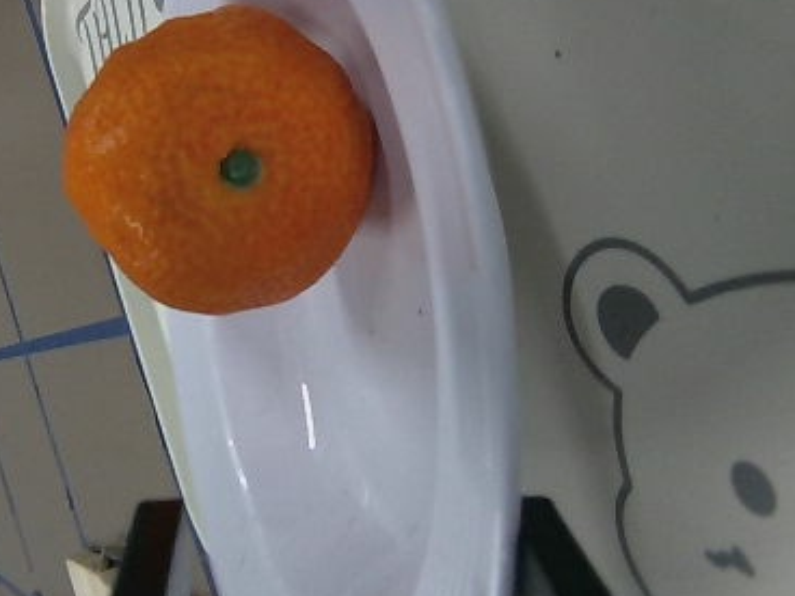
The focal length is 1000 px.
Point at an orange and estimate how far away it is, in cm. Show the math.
Location: (221, 139)
Edge pixels: (147, 34), (299, 293)
Span in pixels = √((299 - 147)² + (293 - 34)²) = 300 px
Physical span ≈ 6.9 cm
Distance = focal length · physical span / span in pixels = 1000 · 6.9 / 300 = 23.0 cm
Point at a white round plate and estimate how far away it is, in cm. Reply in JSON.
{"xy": [351, 409], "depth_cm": 27.9}
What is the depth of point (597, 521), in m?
0.227
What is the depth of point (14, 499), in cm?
87.7
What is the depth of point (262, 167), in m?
0.212
